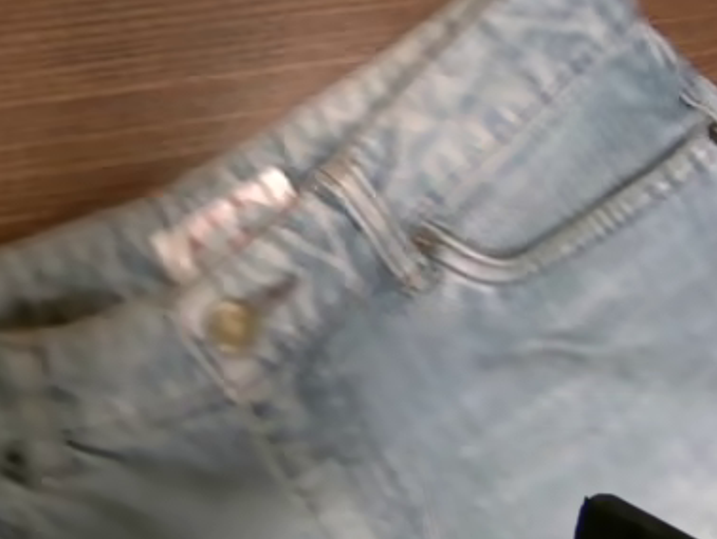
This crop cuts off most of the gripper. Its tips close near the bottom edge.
Work out how far left or right the denim is from the claw.
Options: right: 10.6cm | left: 10.6cm
right: 10.6cm
How far must the end effector move forward until its tips are level with the denim?
Options: 13.7cm | 8.1cm | 4.8cm
13.7cm
